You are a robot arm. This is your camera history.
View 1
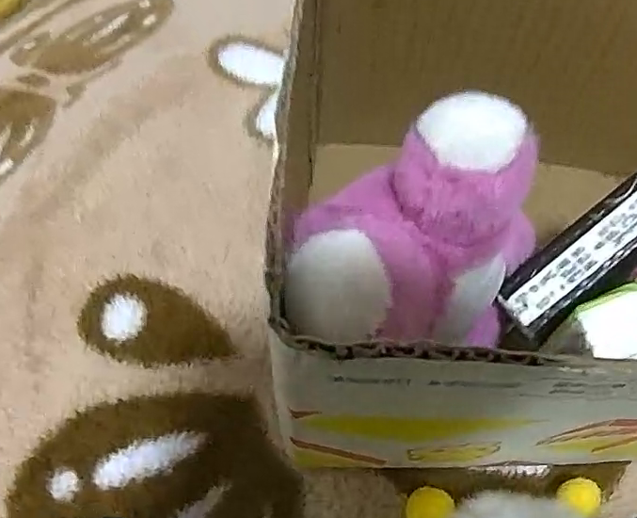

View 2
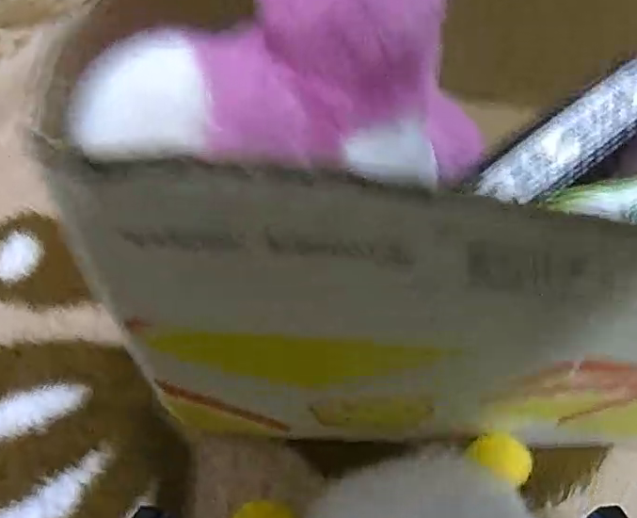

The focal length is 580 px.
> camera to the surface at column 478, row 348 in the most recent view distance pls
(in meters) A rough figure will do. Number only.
0.09
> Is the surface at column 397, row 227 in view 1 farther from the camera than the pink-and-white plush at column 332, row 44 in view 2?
Yes
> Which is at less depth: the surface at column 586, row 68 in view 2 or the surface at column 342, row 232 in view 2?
surface at column 342, row 232 in view 2
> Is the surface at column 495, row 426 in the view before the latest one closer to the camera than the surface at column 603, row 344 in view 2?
No
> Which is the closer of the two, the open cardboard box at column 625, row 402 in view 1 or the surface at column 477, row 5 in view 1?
open cardboard box at column 625, row 402 in view 1
